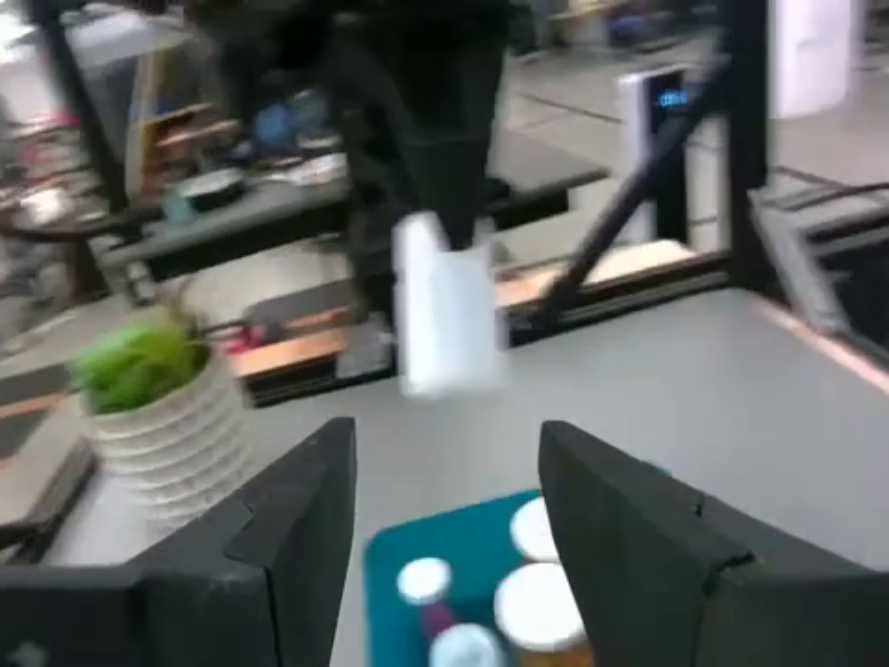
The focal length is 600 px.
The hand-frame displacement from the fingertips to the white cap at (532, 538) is 6.3 cm right, 15.7 cm down and 17.2 cm forward.
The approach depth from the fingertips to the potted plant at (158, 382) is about 34.1 cm.
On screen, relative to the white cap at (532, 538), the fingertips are higher.
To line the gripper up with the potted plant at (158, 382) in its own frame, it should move 20.2 cm left and 14.1 cm down.
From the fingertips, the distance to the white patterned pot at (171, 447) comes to 41.5 cm.
